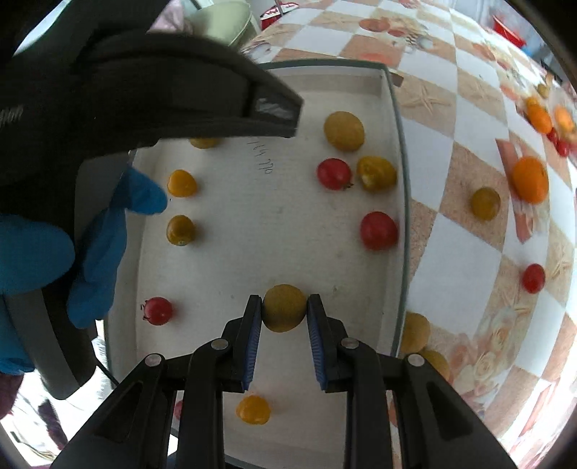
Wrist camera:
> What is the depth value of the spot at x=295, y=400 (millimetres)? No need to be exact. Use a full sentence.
The camera sees the spot at x=295, y=400 at a depth of 121 mm.
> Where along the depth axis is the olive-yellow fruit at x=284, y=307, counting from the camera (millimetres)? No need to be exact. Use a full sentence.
In camera coordinates, the olive-yellow fruit at x=284, y=307 has a depth of 111 mm.
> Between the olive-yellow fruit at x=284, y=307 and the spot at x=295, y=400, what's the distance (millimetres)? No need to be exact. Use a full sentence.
A straight line from the olive-yellow fruit at x=284, y=307 to the spot at x=295, y=400 would be 71 mm long.
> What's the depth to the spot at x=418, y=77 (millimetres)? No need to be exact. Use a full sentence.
The range from the camera to the spot at x=418, y=77 is 132 mm.
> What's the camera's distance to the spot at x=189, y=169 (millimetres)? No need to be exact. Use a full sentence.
The estimated depth of the spot at x=189, y=169 from the camera is 164 mm.
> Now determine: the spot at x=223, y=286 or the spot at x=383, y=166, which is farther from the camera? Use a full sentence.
Checking the spot at x=223, y=286 against the spot at x=383, y=166, the farther from the camera turns out to be the spot at x=223, y=286.
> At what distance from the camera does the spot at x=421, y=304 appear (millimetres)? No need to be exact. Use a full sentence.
Measured from the camera, the spot at x=421, y=304 is 113 mm away.
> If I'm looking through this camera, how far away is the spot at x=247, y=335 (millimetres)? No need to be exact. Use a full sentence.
The range from the camera to the spot at x=247, y=335 is 83 mm.
